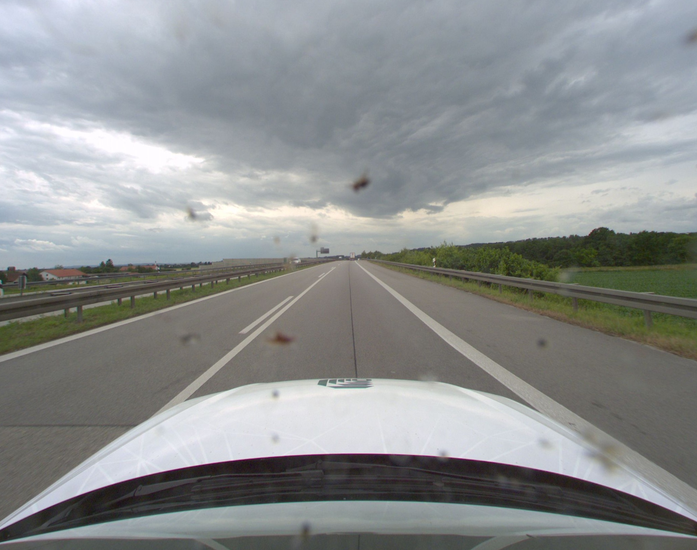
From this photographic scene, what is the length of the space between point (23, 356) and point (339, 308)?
22.1 ft

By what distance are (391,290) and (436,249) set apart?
17703 millimetres

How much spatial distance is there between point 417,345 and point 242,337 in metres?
3.28

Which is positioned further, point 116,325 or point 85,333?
point 116,325

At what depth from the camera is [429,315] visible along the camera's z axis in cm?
840

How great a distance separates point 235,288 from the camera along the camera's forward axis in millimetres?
16089

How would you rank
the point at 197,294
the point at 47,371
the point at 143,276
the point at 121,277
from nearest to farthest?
1. the point at 47,371
2. the point at 197,294
3. the point at 121,277
4. the point at 143,276

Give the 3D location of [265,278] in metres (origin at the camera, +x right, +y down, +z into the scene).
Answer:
(-5.86, 0.25, 23.11)

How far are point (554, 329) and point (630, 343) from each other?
125cm

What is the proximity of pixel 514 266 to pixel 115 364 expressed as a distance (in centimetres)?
2192

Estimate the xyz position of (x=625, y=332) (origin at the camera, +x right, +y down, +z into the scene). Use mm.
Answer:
(4934, 1003, 6085)

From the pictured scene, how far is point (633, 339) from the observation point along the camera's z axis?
19.1 ft

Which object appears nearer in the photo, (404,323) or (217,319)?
(404,323)

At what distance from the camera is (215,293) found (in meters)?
14.1

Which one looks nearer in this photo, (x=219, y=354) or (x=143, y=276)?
(x=219, y=354)

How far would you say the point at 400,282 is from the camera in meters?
18.5

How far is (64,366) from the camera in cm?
465

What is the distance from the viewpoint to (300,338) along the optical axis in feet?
20.8

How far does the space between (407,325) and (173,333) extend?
15.9 ft

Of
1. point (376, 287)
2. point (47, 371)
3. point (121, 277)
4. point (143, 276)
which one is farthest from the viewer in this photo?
point (143, 276)

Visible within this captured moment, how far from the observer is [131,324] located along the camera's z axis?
7.72 metres

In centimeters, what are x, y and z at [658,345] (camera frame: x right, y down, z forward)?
(487, 109, 538)

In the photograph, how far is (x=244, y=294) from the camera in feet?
45.5
